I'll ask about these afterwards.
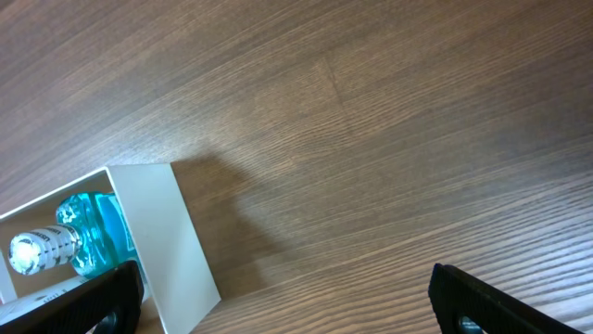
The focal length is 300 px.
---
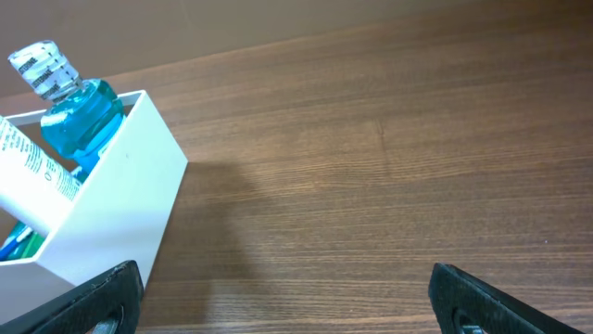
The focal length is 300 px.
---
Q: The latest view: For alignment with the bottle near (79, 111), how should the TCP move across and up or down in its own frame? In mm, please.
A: 165 mm left and 14 mm up
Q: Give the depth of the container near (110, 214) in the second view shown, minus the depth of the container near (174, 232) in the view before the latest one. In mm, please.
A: -109 mm
